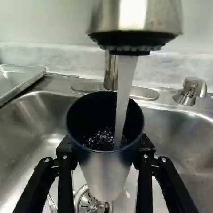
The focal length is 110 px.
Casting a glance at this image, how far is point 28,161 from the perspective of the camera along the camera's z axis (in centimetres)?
33.8

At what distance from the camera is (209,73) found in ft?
1.021

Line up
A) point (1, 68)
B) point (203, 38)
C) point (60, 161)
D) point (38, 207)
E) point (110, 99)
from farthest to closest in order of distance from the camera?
point (1, 68), point (203, 38), point (110, 99), point (60, 161), point (38, 207)

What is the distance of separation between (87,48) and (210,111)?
1.269ft

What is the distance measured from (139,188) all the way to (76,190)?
31.2 centimetres

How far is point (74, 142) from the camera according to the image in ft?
0.294

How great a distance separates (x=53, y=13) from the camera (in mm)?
323

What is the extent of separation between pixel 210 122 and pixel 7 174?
549 mm

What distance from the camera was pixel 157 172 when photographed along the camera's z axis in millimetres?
111

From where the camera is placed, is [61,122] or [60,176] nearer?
[60,176]

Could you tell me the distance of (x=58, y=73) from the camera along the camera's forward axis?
0.412 metres

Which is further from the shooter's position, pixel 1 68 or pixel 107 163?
pixel 1 68

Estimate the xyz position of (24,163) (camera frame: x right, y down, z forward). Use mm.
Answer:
(-266, 186, 330)

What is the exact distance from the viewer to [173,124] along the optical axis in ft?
0.939

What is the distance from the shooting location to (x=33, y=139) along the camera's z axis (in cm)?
36.8

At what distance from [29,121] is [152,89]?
399 millimetres

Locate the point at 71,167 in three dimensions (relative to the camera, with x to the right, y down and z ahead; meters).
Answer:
(-0.038, 0.066, 0.111)
